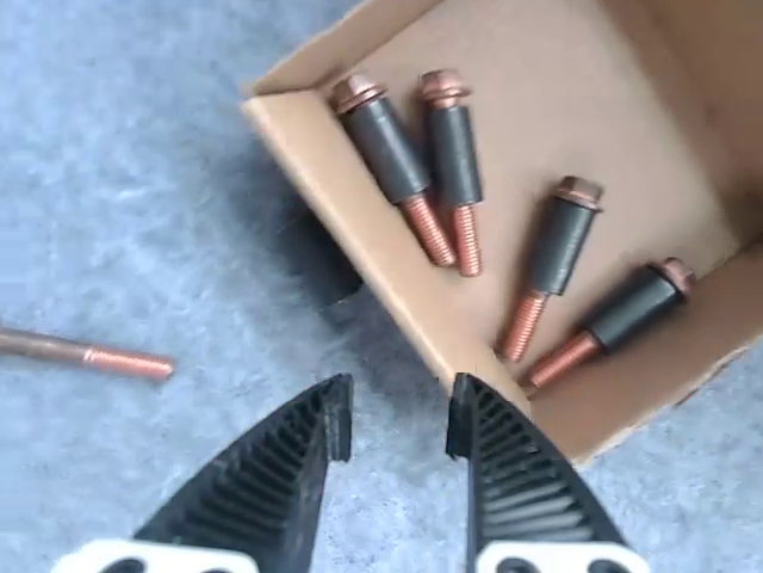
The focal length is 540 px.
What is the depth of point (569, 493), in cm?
8.8
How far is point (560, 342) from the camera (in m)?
0.22
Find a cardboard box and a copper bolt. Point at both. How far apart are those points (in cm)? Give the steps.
Cardboard box: at (628, 94), depth ≈ 21.1 cm
Copper bolt: at (420, 214), depth ≈ 20.0 cm
Difference in the image plane ≈ 9.5 cm
Depth difference = 21.1 - 20.0 = 1.1 cm
Straight-line distance = √(difference in the image plane² + depth difference²) = √(9.5² + 1.1²) = 9.6 cm
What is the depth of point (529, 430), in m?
0.10
